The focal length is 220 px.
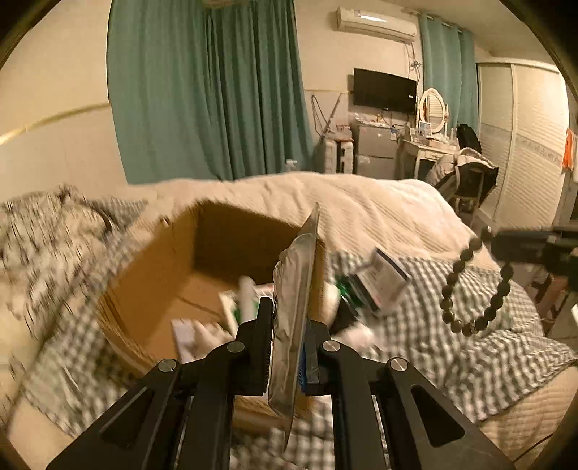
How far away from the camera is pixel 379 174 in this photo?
6.455 ft

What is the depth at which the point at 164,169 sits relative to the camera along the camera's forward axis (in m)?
1.302

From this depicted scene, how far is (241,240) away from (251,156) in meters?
2.275

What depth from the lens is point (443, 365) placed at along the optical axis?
230 mm

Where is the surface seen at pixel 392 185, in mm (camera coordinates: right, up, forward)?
(401, 221, 703)

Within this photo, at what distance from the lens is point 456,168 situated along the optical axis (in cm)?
116.5

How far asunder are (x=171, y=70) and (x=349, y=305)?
6.100 feet

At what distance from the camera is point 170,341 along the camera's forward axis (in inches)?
11.52

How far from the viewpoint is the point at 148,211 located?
67.9 centimetres

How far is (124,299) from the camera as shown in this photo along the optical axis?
21.2cm

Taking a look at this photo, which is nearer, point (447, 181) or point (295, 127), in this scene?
point (447, 181)

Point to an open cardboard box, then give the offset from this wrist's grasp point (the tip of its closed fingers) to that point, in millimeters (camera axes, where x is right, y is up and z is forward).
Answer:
[155, 275], offset (-178, -5, 151)

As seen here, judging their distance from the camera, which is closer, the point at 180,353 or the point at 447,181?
the point at 180,353

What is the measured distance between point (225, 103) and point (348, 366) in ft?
8.637

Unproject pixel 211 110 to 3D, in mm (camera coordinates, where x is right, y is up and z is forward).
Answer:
(-715, 1413, 1906)

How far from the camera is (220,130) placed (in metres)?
2.178

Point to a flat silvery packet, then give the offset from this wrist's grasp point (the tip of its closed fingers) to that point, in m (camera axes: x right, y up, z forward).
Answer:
[294,307], offset (0.006, 0.012, -0.048)

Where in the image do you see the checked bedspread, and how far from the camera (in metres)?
(452, 347), 0.242 metres

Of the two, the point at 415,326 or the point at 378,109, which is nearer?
the point at 415,326

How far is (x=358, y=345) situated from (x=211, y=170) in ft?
7.273
